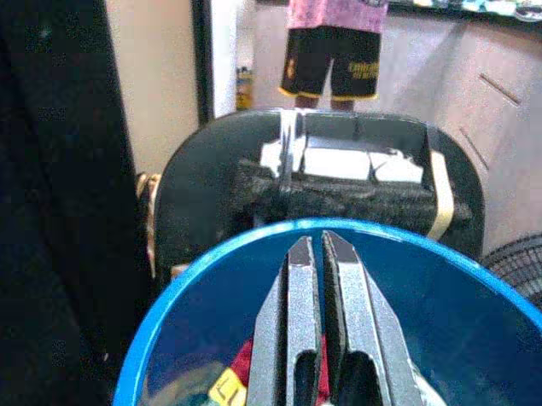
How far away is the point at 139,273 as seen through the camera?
40.5 centimetres

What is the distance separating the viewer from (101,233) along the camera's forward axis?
12.78 inches

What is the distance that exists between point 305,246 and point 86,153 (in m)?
0.253

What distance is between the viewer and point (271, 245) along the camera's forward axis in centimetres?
33.2

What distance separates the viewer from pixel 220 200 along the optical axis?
1.358 feet

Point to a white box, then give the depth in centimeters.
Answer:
(338, 159), 38.3 centimeters

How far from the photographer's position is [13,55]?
208 mm

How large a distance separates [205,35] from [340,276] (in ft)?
3.111

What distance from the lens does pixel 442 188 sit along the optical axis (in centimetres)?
37.1

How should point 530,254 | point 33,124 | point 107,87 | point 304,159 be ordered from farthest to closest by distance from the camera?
point 530,254 → point 304,159 → point 107,87 → point 33,124

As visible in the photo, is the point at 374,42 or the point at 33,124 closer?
the point at 33,124

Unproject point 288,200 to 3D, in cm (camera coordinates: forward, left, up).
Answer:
(35.3, -1.8, 0.3)

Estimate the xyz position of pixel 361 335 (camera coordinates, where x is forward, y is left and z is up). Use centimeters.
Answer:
(7.0, -1.8, -2.7)

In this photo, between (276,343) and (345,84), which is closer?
(276,343)

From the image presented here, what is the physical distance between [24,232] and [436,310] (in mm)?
352

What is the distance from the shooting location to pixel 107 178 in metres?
0.318

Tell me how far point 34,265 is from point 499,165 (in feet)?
4.096

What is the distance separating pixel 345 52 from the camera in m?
1.111
